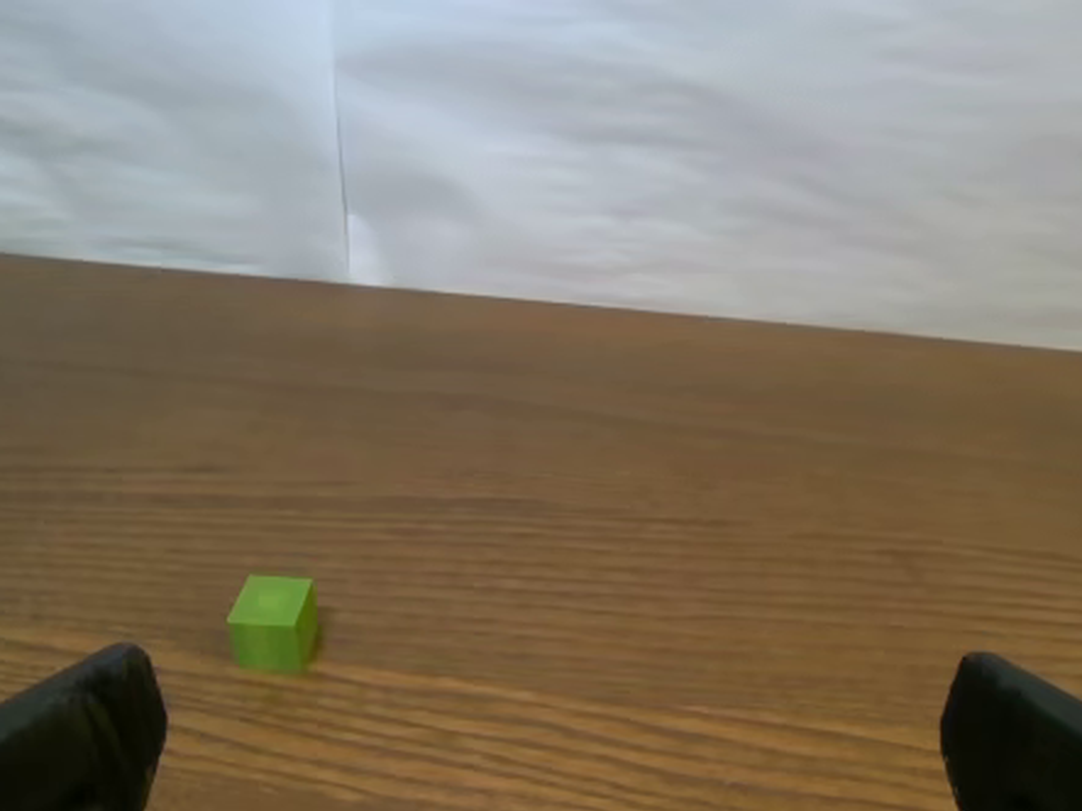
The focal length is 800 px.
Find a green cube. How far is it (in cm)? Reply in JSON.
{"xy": [272, 621], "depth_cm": 30.6}
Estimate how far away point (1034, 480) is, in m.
0.459
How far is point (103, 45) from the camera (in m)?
0.579
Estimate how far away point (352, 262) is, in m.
0.648
